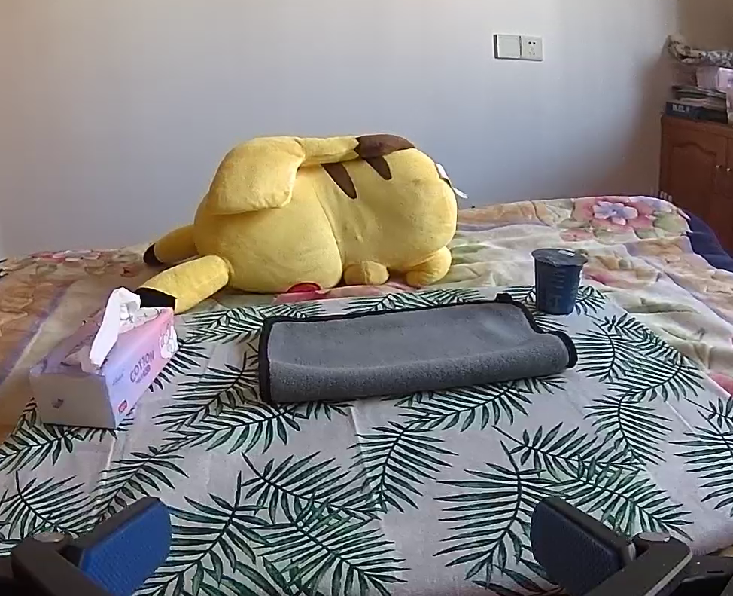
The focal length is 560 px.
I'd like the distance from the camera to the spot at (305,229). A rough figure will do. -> The camera is separated from the spot at (305,229) by 75 centimetres.
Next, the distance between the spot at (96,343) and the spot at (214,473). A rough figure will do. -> The spot at (96,343) and the spot at (214,473) sit about 15 centimetres from each other.
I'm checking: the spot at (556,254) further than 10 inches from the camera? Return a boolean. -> True
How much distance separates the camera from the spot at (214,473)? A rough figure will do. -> From the lens, the spot at (214,473) is about 37 centimetres away.
